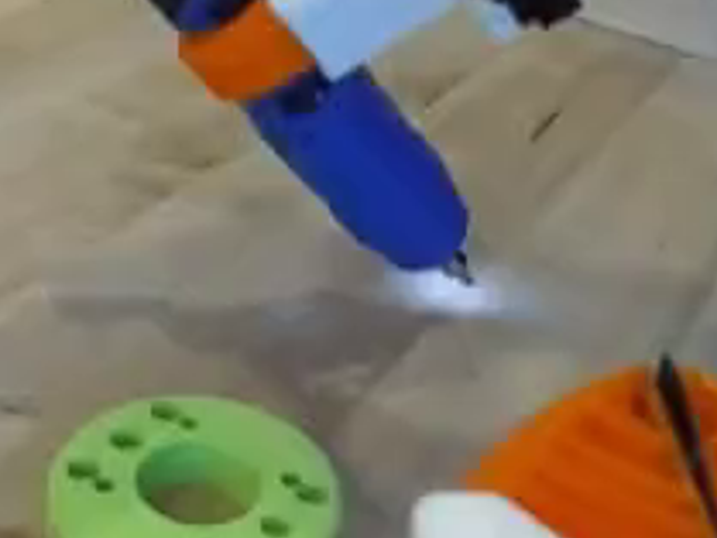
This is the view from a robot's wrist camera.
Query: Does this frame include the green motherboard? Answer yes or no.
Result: No.
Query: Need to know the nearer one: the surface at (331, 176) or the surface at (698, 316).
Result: The surface at (331, 176).
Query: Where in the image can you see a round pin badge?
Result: I can't find the round pin badge in this picture.
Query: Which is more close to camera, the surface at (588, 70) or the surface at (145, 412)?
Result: The surface at (145, 412).
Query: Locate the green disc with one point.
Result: (190, 508)
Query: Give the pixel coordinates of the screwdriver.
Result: (368, 166)
